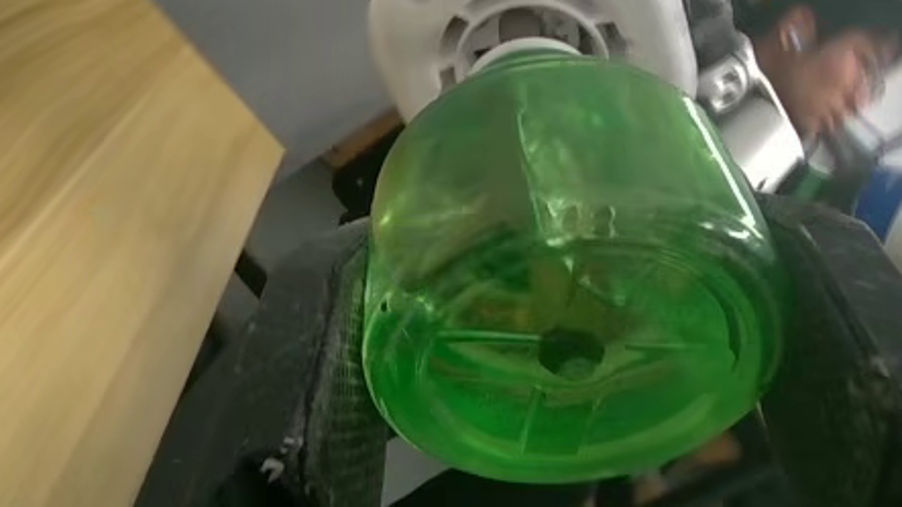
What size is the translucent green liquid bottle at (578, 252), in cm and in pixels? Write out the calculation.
True size ≈ 4.9 cm
Endpoints: (558, 482), (595, 60)
Size in pixels = sqrt((595 - 558)^2 + (482 - 60)^2) = 424 px
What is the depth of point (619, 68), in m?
0.096
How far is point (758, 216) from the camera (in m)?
0.080
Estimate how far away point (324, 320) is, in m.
0.073
